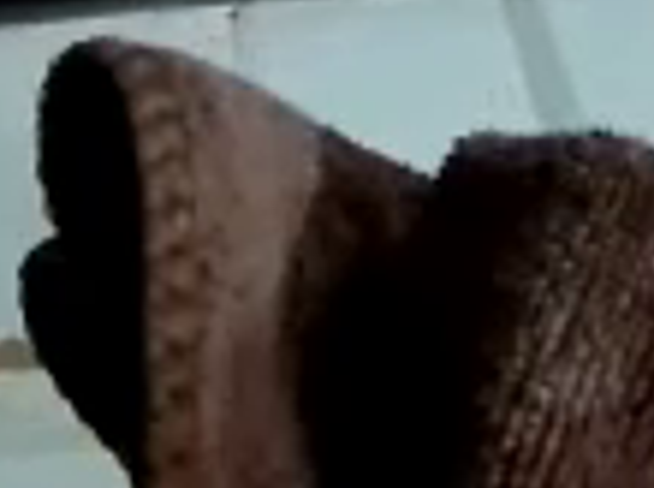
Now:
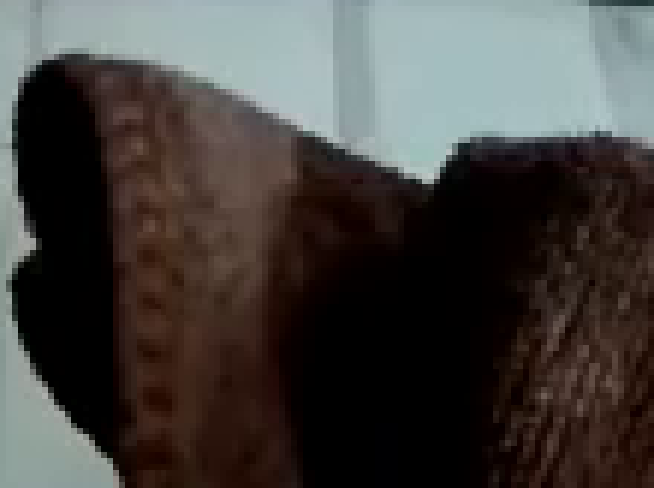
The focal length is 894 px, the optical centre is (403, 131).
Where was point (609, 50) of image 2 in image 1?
out of view
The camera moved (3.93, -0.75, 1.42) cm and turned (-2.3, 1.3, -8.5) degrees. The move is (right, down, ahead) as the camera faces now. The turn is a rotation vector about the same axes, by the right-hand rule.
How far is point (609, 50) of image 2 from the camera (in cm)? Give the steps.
Same point in image 1: out of view, so can't triangulate
Estimated depth ≈ 20.1 cm
